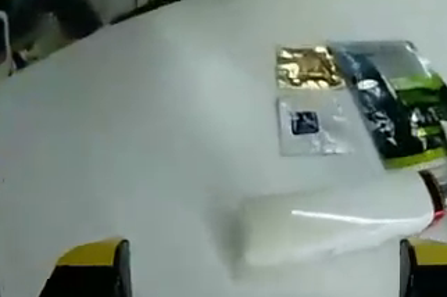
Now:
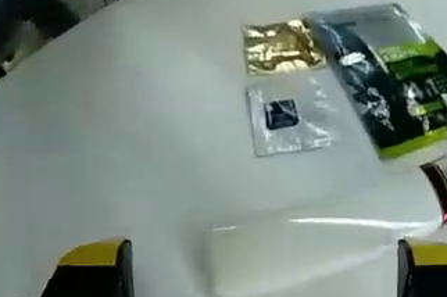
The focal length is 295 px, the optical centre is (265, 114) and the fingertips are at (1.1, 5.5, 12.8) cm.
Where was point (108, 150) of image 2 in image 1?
[142, 138]
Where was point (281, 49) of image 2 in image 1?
[307, 69]
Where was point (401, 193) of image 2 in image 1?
[402, 191]
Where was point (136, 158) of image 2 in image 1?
[169, 147]
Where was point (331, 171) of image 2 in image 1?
[342, 173]
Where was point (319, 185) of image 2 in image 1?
[334, 183]
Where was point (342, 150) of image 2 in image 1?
[352, 158]
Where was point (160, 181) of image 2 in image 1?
[191, 167]
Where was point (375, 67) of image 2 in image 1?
[386, 93]
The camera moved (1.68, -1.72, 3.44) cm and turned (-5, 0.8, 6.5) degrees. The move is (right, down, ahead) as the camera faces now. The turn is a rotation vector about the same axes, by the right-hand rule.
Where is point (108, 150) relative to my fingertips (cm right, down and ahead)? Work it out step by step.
Same point in image 1: (142, 138)
Lens distortion: too large to triangulate
Depth ≈ 19.7 cm
Right of the camera ≈ -11.6 cm
Down from the camera ≈ 2.7 cm
From the fingertips = (right, down, depth) − fingertips = (-11.6, 2.7, 19.7) − (1.1, 5.5, 12.8) = (-12.7, -2.8, 6.9) cm
Would closing now pinch that exact spot? no
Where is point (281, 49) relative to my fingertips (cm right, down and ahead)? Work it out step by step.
Same point in image 1: (307, 69)
Lens distortion: small
Without the rotation = (307, 69) rotated by (5, -0.8, -6.5) degrees = (297, 38)
Disparity in x = 297 − 281 = 16 px
Pixels from centre = 297 − 265 = 32 px
Depth = (focal length × move right − pixels from centre × move ahead) ÷ disparity = (295 × 1.68 − 32 × 3.44) ÷ 16 = (495.6 − 110.08) ÷ 16 = 385.52 ÷ 16 = 24.1 cm
Right of the camera = (x − centre x) × depth ÷ focal length = (281 − 265) × 24.1 ÷ 295 = 1.3 cm
Down from the camera = (y − centre y) × depth ÷ focal length = (49 − 114) × 24.1 ÷ 295 = -5.3 cm
From the fingertips = (right, down, depth) − fingertips = (1.3, -5.3, 24.1) − (1.1, 5.5, 12.8) = (0.2, -10.8, 11.3) cm
Would closing now pinch that exact spot? no
